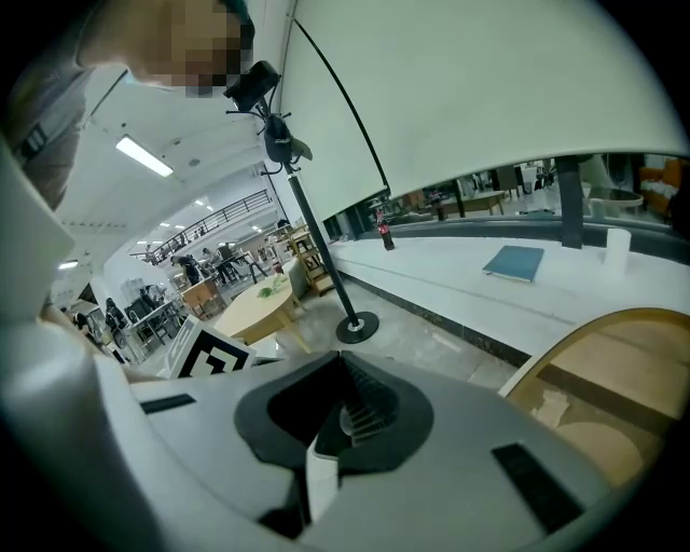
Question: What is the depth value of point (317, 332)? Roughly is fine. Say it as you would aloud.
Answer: One hundred eighteen centimetres.

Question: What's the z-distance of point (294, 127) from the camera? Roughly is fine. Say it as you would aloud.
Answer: One hundred fifty-five centimetres.

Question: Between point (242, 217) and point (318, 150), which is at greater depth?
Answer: Point (242, 217).

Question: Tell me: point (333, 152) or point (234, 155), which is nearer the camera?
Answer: Point (333, 152).

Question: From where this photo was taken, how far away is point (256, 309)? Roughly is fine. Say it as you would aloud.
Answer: Seventy-four centimetres.

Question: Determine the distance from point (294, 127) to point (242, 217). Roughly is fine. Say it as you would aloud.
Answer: Two hundred seventy-four centimetres.

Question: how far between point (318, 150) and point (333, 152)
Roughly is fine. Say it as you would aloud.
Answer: Thirty-three centimetres.

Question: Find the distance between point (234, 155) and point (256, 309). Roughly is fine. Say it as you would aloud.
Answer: Three hundred eighty-five centimetres.

